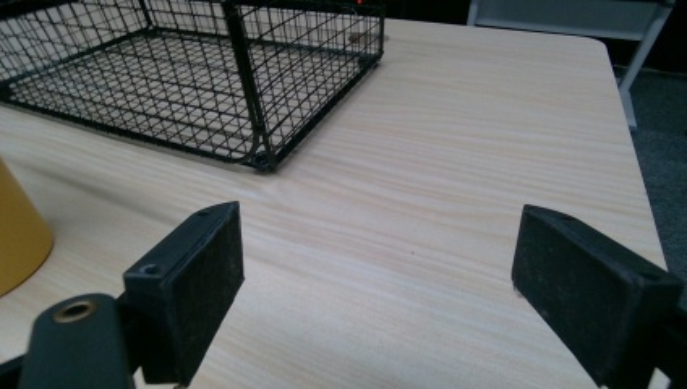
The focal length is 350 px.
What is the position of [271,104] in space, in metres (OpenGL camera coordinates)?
(-0.059, 0.074, -0.291)

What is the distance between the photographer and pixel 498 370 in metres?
0.133

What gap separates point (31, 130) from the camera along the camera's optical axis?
0.285m

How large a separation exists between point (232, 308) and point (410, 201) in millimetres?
110

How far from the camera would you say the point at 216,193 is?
8.52 inches

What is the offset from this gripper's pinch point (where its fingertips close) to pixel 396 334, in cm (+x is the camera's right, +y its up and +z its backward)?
(1.3, -5.1, -3.3)

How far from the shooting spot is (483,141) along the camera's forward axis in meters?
0.245

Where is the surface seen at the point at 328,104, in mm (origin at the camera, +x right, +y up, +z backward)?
(-11, 69, -273)

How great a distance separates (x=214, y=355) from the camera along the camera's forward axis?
142 millimetres

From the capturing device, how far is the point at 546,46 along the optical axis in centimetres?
36.8

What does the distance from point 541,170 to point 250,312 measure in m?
0.189

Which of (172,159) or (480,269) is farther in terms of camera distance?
(172,159)

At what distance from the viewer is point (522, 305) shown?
0.153 metres

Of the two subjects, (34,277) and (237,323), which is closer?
(237,323)

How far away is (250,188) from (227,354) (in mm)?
103

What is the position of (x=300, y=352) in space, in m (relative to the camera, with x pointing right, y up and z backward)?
(-0.017, -0.064, -0.141)

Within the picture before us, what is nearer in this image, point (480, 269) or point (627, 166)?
point (480, 269)

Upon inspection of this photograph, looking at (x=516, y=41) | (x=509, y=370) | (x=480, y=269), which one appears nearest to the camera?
(x=509, y=370)

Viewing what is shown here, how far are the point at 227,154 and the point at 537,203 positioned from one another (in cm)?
19.8

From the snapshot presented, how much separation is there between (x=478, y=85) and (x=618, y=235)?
17.6 centimetres

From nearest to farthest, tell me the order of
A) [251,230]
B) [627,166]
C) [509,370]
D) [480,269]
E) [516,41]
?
[509,370] → [480,269] → [251,230] → [627,166] → [516,41]

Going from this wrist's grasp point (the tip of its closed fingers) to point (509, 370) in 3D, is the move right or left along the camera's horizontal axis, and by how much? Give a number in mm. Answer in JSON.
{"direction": "right", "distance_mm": 54}

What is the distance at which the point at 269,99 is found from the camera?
29.7 cm

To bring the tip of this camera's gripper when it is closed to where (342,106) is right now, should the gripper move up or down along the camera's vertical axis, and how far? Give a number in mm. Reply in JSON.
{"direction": "up", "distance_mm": 79}

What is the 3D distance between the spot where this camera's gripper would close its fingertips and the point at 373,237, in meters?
0.075

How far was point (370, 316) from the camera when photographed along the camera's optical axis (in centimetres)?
15.2

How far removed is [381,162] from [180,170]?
0.134 metres
